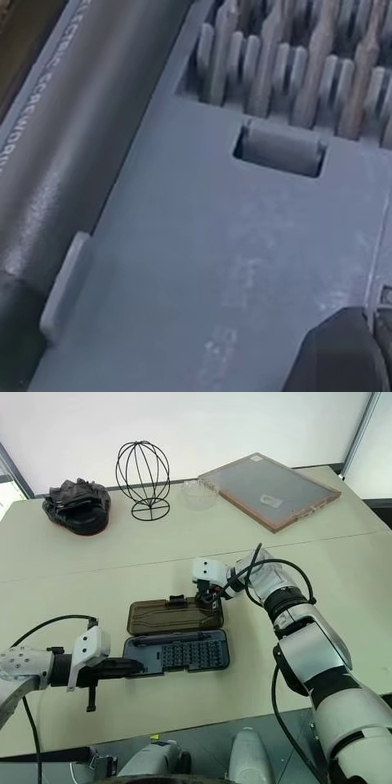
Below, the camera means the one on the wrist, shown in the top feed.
Input: Which is the far one, point (17, 53) or point (381, 278)?
Output: point (17, 53)
Input: Which is the far one, point (156, 242) or point (289, 42)?
Output: point (289, 42)
Input: Which is the far one, point (17, 297) or point (130, 62)?
Output: point (130, 62)
Input: From where this photo was taken, how far away is the screwdriver bit case at (265, 254)? In centimeters, please. Just the number.
Output: 11.2
